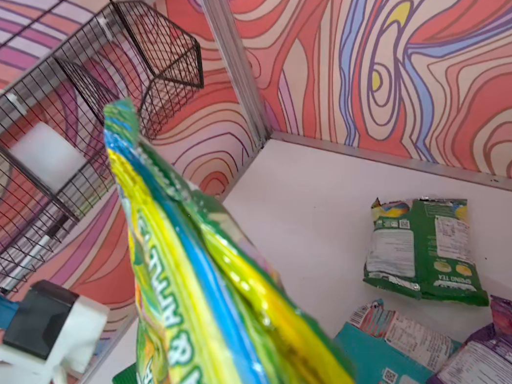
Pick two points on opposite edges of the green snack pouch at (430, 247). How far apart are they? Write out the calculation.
True size ≈ 14.0 cm
Edges: (424, 298), (436, 199)
Size in pixels = √((436 − 424)² + (298 − 199)²) = 100 px
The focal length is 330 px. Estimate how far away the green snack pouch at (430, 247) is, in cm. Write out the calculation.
Depth = focal length × true size / size in pixels = 330 × 14.0 / 100 = 46.2 cm
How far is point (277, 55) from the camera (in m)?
0.634
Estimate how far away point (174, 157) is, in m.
0.650
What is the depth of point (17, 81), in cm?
40.9
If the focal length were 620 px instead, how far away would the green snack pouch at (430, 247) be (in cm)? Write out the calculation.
Depth = focal length × true size / size in pixels = 620 × 14.0 / 100 = 86.8 cm
